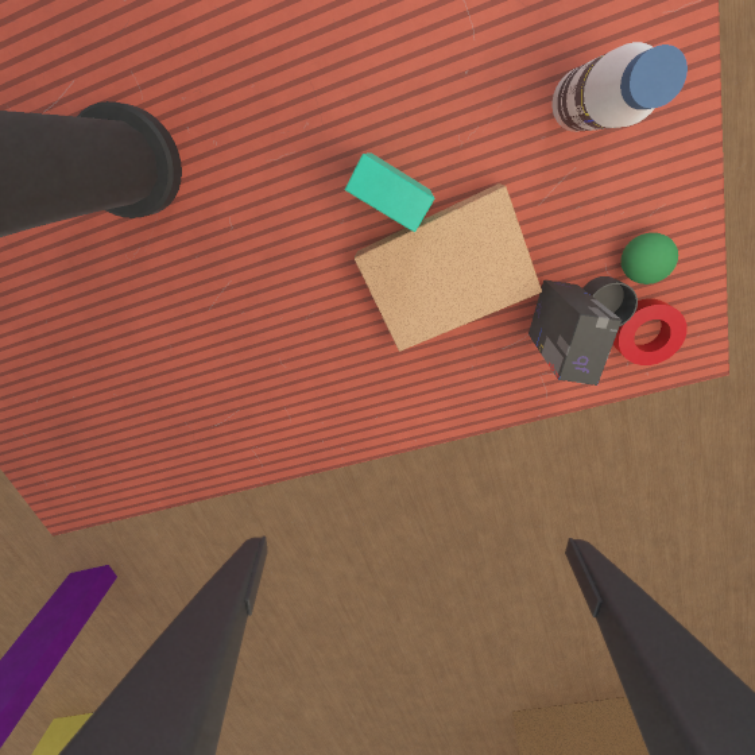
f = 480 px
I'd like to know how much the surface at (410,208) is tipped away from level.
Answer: Approximately 0 degrees
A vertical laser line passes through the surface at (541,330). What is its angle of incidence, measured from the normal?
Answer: Approximately 90 degrees
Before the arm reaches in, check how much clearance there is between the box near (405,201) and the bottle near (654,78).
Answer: Approximately 11 centimeters
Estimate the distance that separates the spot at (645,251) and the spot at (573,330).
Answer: Approximately 11 centimeters
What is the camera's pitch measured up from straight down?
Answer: Approximately 25 degrees
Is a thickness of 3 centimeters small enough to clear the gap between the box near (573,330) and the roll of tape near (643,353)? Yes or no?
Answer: Yes
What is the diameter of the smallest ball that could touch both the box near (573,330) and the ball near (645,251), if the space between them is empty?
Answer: Approximately 3 centimeters
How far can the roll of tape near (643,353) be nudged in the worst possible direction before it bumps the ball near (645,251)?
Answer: Approximately 2 centimeters
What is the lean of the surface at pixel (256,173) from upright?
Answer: Approximately 90 degrees
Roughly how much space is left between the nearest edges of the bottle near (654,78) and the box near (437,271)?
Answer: Approximately 6 centimeters
